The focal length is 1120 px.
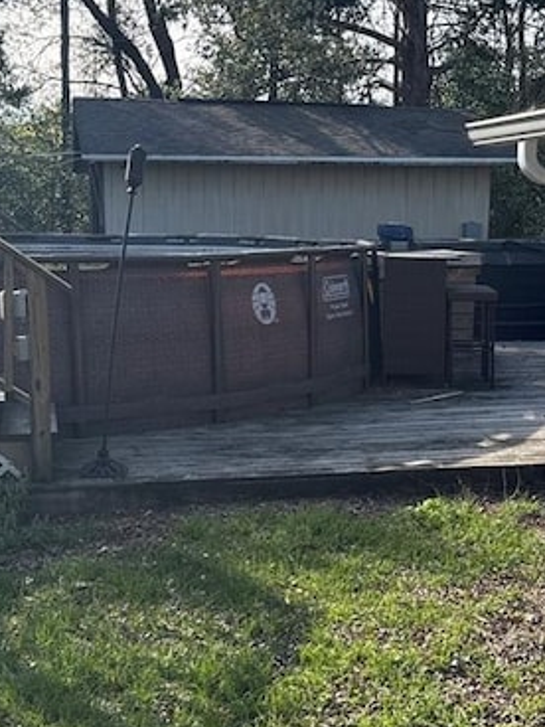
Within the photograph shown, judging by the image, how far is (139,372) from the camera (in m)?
7.20

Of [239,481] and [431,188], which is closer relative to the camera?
[239,481]

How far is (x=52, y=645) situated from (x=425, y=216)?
12.0m

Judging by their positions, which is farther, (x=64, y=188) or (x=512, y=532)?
(x=64, y=188)

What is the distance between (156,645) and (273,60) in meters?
17.3

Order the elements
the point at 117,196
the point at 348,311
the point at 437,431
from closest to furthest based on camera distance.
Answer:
the point at 437,431
the point at 348,311
the point at 117,196

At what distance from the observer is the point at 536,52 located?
815 inches

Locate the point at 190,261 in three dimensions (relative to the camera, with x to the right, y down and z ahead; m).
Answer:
(-0.53, -0.66, 7.24)

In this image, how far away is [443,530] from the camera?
535 centimetres

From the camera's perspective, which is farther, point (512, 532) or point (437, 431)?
point (437, 431)

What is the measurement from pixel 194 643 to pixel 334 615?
1.86ft

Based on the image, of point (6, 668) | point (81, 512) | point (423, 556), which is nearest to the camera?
point (6, 668)

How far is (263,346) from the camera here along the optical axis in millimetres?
7773

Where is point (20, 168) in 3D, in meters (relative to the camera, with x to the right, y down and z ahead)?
(-4.21, -3.27, 18.85)

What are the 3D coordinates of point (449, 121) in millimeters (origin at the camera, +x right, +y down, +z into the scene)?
(2643, -3615, 16506)

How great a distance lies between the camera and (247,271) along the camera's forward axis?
752cm

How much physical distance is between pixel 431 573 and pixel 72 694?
1737mm

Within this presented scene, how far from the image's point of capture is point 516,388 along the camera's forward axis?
29.3ft

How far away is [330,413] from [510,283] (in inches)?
218

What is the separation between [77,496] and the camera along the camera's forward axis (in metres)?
5.84

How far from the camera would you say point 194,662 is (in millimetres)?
3783

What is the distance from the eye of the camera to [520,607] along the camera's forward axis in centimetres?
426

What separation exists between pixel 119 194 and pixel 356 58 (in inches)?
344
